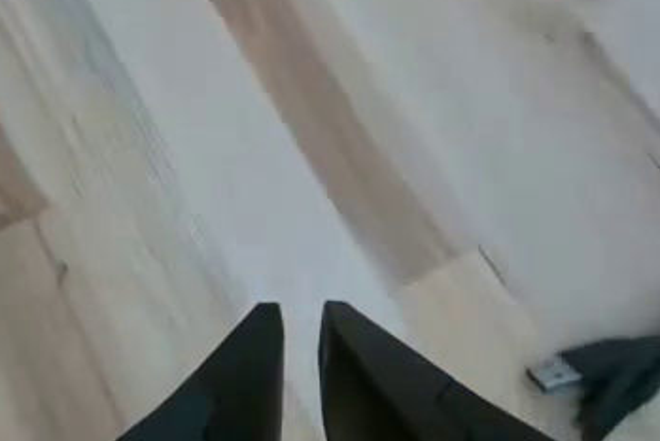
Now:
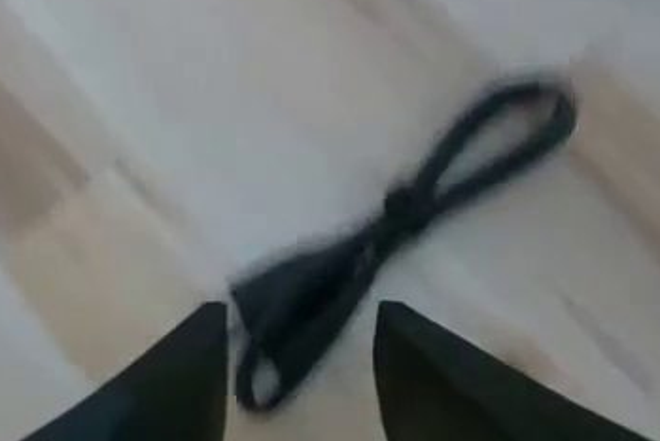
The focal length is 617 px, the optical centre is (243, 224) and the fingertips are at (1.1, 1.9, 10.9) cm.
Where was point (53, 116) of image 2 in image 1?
[433, 202]
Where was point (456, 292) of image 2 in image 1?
out of view
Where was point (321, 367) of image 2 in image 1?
[617, 427]
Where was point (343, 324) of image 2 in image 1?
[644, 401]
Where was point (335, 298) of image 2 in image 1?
[647, 381]
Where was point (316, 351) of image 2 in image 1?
[626, 414]
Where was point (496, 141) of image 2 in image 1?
out of view
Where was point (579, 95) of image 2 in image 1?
out of view
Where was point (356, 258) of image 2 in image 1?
out of view
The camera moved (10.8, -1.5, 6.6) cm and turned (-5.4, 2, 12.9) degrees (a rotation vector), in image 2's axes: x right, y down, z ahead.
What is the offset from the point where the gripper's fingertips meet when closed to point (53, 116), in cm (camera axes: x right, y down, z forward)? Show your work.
Match in image 1: (433, 202)
Lens distortion: small
Corrected for the turn = (433, 202) rotated by (5.4, -2, -12.9) degrees = (396, 105)
Parallax in x = 396 − 53 = 343 px
Pixels from centre = 396 − 243 = 153 px
Depth = (focal length × move right − pixels from centre × move ahead) ÷ parallax = (617 × 10.8 − 153 × 6.6) ÷ 343 = (6663.6 − 1009.8) ÷ 343 = 5653.8 ÷ 343 = 16.5 cm
Right of the camera = (x − centre x) × depth ÷ focal length = (53 − 243) × 16.5 ÷ 617 = -5.1 cm
Down from the camera = (y − centre y) × depth ÷ focal length = (116 − 224) × 16.5 ÷ 617 = -2.9 cm
From the fingertips = (right, down, depth) − fingertips = (-5.1, -2.9, 16.5) − (1.1, 1.9, 10.9) = (-6.2, -4.8, 5.6) cm
Between the fingers? no
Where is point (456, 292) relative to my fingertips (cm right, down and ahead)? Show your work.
Match in image 1: out of view, so can't triangulate
Depth by eye ≈ 14.9 cm
Right of the camera = (x − centre x) × depth ÷ focal length = (456 − 243) × 14.9 ÷ 617 = 5.1 cm
Down from the camera = (y − centre y) × depth ÷ focal length = (292 − 224) × 14.9 ÷ 617 = 1.6 cm
From the fingertips = (right, down, depth) − fingertips = (5.1, 1.6, 14.9) − (1.1, 1.9, 10.9) = (4.0, -0.3, 4.0) cm
Between the fingers? no
